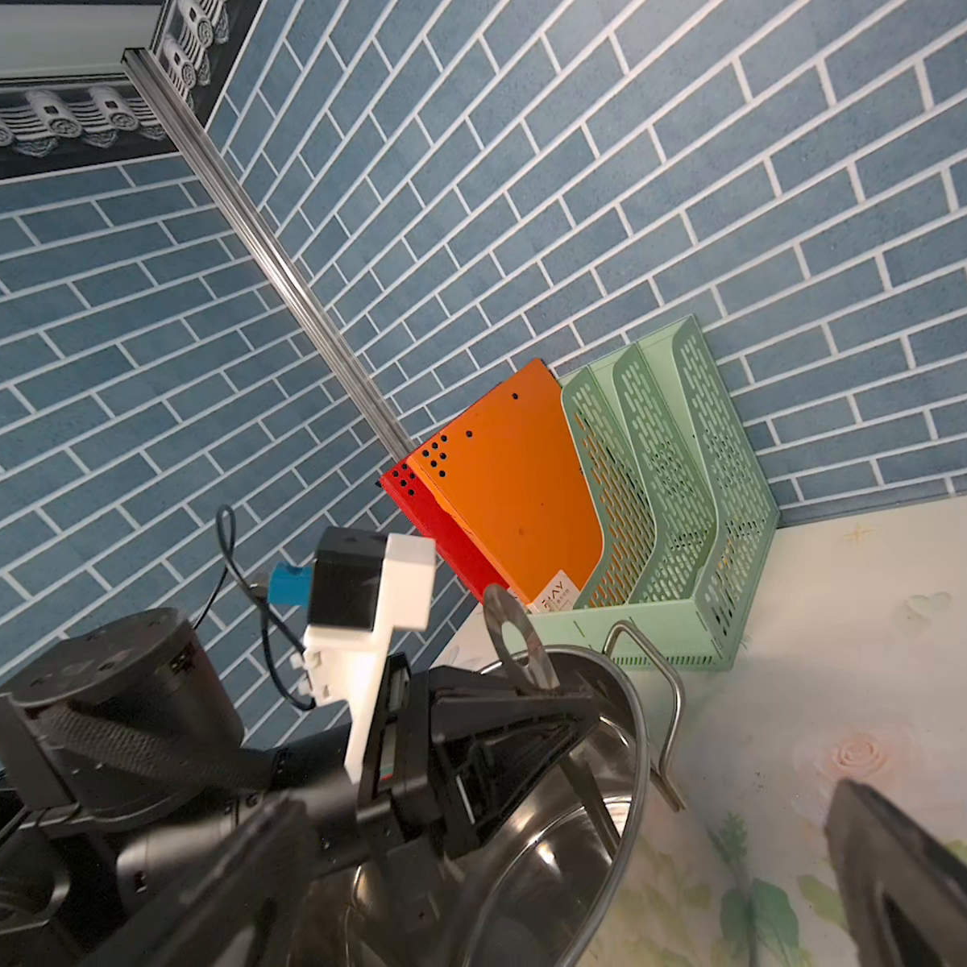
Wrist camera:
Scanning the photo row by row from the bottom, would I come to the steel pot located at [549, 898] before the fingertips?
Yes.
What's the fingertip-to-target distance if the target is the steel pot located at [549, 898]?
2.9 cm from the fingertips.
